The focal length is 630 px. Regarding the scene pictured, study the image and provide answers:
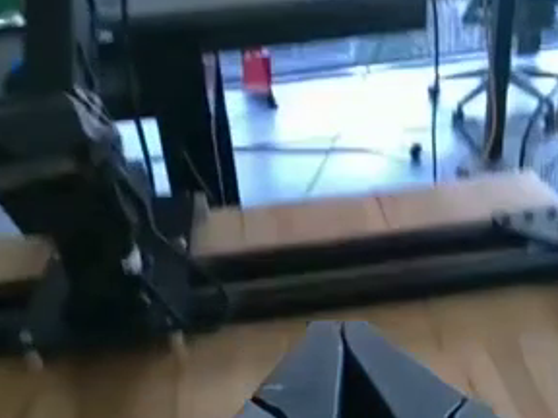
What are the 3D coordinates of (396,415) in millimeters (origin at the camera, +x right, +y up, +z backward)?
(13, -23, -71)

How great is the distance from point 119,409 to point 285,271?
176 millimetres

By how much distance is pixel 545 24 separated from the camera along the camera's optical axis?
9.772 ft

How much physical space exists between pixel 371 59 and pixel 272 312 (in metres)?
3.253

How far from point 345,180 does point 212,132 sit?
5.311 feet

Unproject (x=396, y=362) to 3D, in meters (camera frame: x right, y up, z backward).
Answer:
(0.016, -0.021, -0.086)

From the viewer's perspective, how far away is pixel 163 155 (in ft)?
2.933

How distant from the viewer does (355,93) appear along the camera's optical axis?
130.44 inches

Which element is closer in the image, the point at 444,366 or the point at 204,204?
the point at 444,366

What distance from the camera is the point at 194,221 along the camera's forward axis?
0.589m

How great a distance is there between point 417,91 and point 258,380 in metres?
3.001

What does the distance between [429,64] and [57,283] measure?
3279 millimetres

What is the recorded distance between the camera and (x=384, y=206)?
0.599 meters

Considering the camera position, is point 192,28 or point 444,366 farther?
point 192,28

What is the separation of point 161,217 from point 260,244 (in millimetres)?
95

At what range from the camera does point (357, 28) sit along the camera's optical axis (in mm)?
864

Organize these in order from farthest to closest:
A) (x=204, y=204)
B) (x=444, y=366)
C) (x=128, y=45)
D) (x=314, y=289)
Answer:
1. (x=128, y=45)
2. (x=204, y=204)
3. (x=314, y=289)
4. (x=444, y=366)

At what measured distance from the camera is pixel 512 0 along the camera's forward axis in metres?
2.496

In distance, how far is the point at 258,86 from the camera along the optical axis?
336.6 centimetres

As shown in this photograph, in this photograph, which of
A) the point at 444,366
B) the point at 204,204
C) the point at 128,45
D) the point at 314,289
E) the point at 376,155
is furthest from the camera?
the point at 376,155

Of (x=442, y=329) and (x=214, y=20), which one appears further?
(x=214, y=20)

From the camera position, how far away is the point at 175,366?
17.51 inches

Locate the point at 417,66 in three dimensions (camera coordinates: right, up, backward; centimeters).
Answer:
(77.1, 78.8, -355.6)
